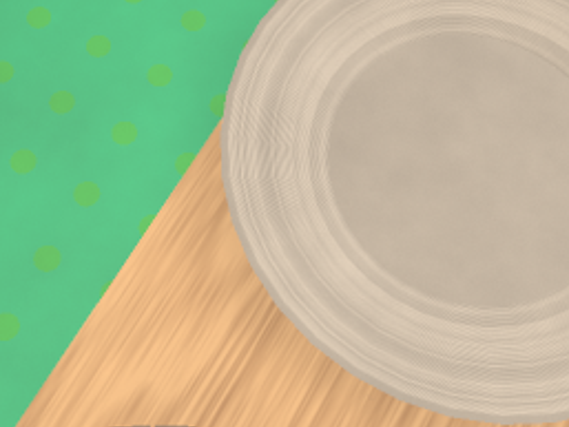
Q1. Compute the norm of the vector from the point at <96, 366> to the plate seen at <488, 175>.
A1. about 18.9 cm

Q2. How much distance separates the camera from the plate seen at <488, 175>?
A2. about 35.4 cm

Q3. What's the length of the vector from the point at <202, 82> to the point at <184, 82>?
A3. about 0.8 cm

Q4. What's the camera's distance to the point at <184, 328>?
A4. about 32.6 cm

Q5. How much distance separates the camera from the point at <229, 417>?
A5. about 31.7 cm

Q6. What's the range from the camera to the point at <388, 113>?
A6. about 35.9 cm

